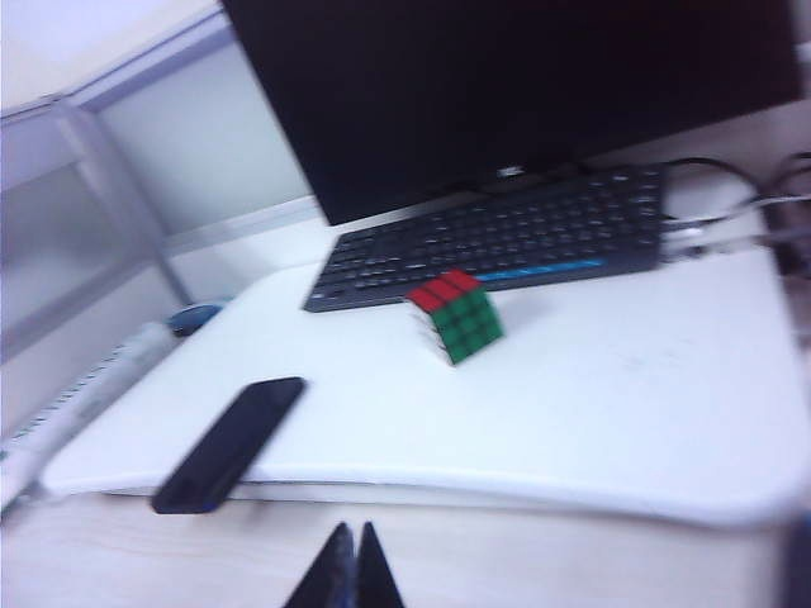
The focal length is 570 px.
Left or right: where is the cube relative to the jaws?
Right
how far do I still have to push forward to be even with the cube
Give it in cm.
35.1 cm
